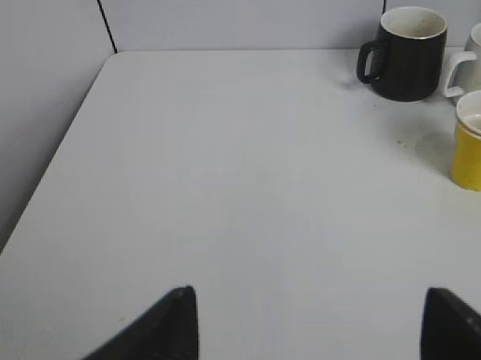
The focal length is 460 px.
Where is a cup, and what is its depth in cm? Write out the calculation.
Pixel: (408, 47)
Endpoints: (362, 46), (442, 59)
Size in the image = √((442 - 362)² + (59 - 46)²) = 81 px
True size ≈ 10.0 cm
Depth = focal length × true size / size in the image = 460 × 10.0 / 81 = 56.8 cm
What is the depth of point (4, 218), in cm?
54.5
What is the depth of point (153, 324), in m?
0.09
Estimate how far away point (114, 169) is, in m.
0.50
